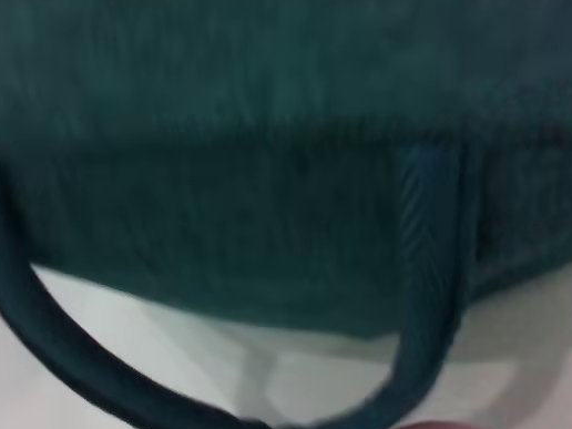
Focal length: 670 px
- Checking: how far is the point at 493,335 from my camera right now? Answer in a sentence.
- It's 28.4 centimeters away.
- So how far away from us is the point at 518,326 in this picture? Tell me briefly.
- 28.4 centimeters.
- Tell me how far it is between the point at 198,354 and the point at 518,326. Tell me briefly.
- About 13.9 centimeters apart.
